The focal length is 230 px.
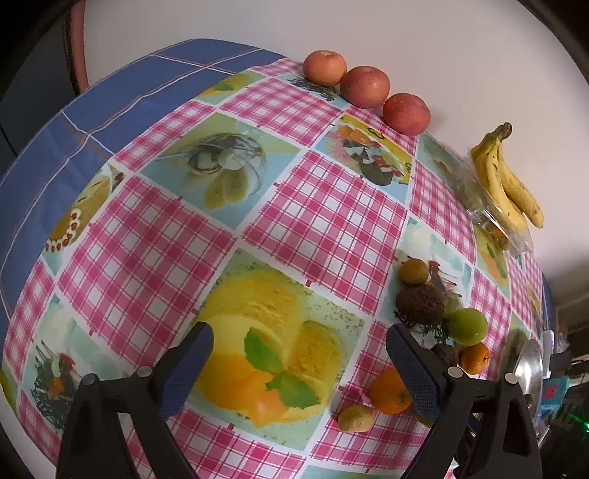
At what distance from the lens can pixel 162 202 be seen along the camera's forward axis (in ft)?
0.518

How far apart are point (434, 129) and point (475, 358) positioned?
395 mm

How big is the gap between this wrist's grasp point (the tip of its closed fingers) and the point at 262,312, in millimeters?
33

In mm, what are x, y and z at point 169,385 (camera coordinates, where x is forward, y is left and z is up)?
(62, 45, -45)

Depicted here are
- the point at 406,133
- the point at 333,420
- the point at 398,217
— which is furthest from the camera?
the point at 406,133

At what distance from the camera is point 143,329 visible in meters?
0.124

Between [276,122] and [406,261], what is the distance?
0.656ft

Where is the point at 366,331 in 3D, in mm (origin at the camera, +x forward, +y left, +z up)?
(167, -54, -58)

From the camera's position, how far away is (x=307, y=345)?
15.2cm

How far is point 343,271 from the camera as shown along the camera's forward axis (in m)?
0.180

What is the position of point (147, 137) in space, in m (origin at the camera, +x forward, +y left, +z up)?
(0.175, 0.161, 0.129)

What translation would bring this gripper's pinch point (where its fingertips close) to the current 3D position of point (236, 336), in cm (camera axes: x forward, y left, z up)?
(1.1, 4.1, -1.7)

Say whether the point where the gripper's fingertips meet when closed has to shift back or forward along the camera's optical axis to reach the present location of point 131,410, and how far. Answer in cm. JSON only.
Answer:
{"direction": "back", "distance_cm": 8.8}

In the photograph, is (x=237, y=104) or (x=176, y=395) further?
(x=237, y=104)

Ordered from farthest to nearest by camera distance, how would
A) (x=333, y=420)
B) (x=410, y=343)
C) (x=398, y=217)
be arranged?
(x=398, y=217) → (x=333, y=420) → (x=410, y=343)

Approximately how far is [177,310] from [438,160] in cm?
41.6

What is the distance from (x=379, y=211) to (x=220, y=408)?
21.7 centimetres

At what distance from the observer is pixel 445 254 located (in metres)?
0.217

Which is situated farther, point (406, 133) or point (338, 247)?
point (406, 133)

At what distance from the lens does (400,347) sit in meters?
0.091

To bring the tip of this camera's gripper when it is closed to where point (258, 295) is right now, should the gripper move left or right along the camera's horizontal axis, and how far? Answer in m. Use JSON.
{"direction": "left", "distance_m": 0.027}

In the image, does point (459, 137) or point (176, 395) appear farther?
point (459, 137)

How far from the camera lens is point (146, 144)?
0.172m

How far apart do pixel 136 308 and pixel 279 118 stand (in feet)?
0.783

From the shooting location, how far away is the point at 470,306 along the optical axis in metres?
0.206

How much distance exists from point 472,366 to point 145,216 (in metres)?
0.335

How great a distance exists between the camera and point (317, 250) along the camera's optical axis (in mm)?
180
